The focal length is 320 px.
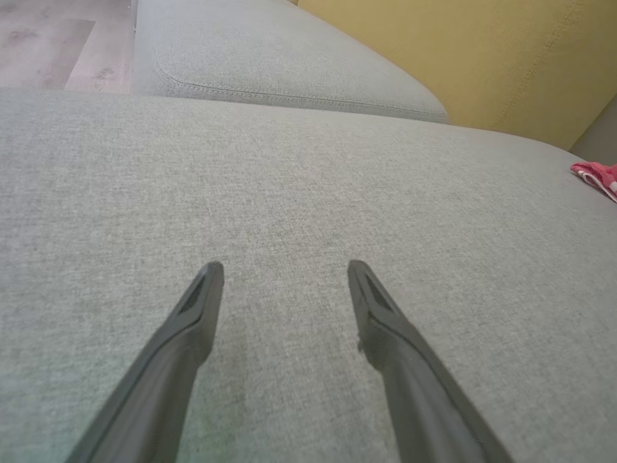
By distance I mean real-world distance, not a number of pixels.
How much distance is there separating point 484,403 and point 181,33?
0.61m

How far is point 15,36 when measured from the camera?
1250 mm

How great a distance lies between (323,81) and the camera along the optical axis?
50.0 cm

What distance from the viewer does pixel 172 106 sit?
9.37 inches

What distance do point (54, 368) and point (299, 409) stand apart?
0.07 m

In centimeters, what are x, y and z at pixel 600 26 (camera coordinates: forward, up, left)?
(53.3, 33.8, -48.2)

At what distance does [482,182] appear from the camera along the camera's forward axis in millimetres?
253

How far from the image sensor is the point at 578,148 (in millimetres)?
743

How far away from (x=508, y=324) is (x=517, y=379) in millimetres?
27

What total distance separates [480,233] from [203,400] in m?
0.18

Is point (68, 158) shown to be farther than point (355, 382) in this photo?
Yes

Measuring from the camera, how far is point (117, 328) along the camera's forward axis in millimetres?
95

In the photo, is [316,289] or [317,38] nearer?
[316,289]

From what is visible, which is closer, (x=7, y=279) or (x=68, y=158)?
(x=7, y=279)

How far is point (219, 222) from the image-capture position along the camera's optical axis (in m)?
0.14

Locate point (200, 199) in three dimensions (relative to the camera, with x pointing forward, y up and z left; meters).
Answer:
(0.151, 0.016, 0.053)

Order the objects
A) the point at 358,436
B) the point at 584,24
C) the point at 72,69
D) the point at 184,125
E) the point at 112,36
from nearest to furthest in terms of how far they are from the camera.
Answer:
the point at 358,436, the point at 184,125, the point at 584,24, the point at 72,69, the point at 112,36

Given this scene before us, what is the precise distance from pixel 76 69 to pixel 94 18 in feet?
2.97

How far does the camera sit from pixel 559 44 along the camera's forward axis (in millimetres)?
544

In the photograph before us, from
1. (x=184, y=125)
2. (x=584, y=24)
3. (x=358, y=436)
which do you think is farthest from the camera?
(x=584, y=24)

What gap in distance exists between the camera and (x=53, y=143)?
15.8 centimetres

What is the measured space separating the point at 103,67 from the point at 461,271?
1.54 metres

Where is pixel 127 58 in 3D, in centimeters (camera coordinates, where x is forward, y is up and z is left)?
(133.7, 76.9, 79.9)
